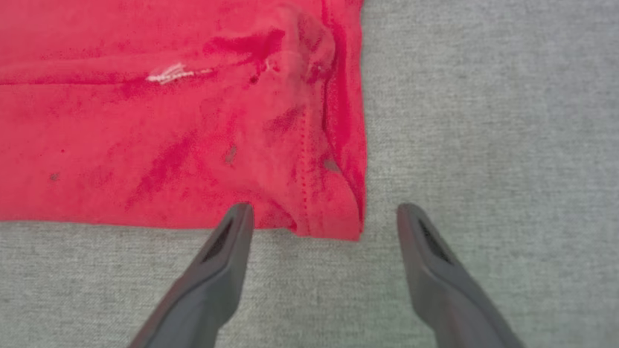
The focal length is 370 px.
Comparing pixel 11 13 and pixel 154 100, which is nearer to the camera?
pixel 154 100

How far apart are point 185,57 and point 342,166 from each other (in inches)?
2.90

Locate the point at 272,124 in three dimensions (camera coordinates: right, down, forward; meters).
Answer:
(-0.012, -0.016, 0.120)

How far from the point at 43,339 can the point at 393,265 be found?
0.138 meters

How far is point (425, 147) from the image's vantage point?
13.9 centimetres

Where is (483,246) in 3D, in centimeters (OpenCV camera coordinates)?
(6.3, 2.6, 12.8)

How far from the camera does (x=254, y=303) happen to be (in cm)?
13.2

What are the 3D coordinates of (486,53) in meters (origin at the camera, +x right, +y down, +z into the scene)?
(0.071, -0.049, 0.147)

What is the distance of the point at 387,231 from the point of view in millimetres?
133

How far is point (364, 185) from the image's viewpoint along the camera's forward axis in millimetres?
134

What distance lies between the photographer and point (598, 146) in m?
0.133

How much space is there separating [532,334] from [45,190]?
18.6 cm

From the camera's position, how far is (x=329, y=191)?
4.77 inches

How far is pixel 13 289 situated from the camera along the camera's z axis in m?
0.143

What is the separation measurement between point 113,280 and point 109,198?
0.032 meters

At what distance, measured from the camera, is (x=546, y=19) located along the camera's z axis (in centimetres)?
14.9

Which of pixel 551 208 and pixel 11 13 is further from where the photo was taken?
pixel 11 13

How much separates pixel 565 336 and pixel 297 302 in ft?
0.312

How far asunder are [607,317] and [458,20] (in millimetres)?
127

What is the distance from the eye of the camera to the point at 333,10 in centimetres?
15.0
